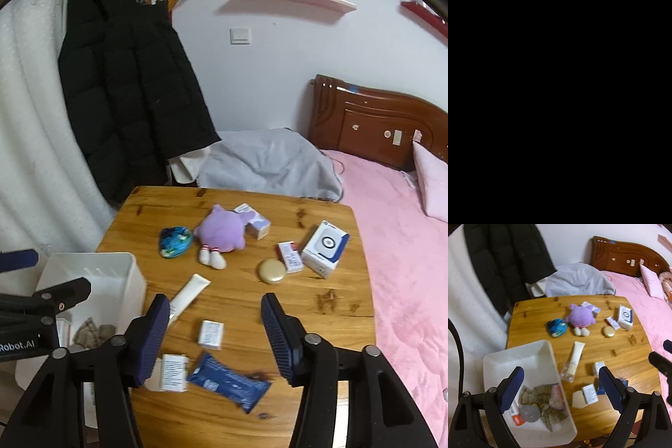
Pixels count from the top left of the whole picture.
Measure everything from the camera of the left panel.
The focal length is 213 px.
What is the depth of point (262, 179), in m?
0.75
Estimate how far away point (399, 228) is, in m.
0.59
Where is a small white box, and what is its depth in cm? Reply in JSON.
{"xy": [211, 334], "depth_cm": 30.7}
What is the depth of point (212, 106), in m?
0.92
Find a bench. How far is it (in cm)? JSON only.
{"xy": [334, 327], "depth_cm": 32.5}
